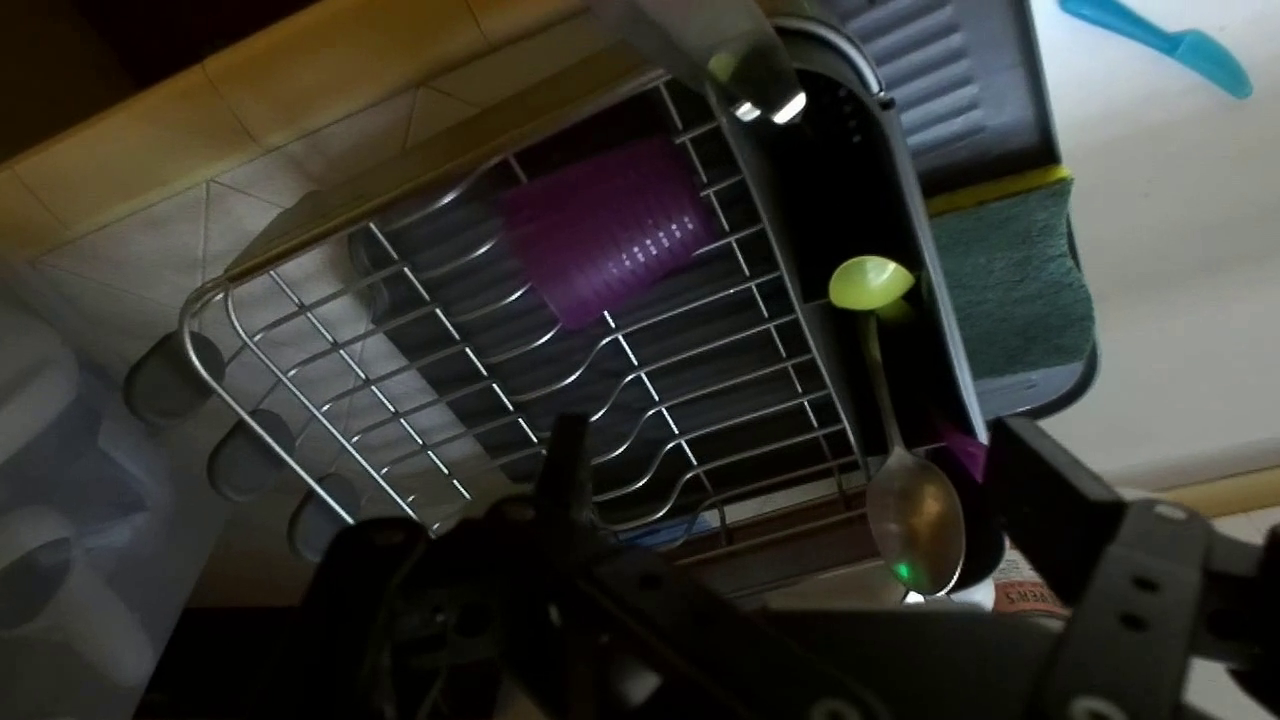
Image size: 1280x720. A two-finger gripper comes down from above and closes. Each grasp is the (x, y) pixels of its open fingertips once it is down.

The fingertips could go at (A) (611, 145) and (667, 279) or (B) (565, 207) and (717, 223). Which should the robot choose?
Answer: A

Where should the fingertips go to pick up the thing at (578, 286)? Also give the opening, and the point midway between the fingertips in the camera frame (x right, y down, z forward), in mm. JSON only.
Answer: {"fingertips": [[581, 156], [648, 298]], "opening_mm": 80, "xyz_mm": [-14, -63, 352]}

